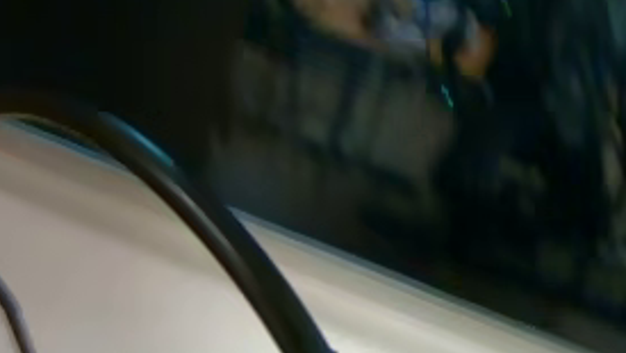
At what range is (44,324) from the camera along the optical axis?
0.649 m

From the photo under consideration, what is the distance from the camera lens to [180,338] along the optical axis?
614 mm

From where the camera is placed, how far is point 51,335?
651 mm

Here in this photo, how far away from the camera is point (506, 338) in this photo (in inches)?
21.92

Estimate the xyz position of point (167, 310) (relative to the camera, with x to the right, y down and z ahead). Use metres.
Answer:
(-0.114, 0.107, 0.608)

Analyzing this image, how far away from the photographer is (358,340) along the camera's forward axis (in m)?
0.567

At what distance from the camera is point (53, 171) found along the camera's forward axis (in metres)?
0.594

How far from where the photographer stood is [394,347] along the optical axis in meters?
0.560

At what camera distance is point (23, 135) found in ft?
1.951

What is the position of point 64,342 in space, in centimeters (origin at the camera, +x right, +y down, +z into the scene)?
(-20.7, 14.0, 65.0)

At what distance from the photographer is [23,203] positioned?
61.0cm
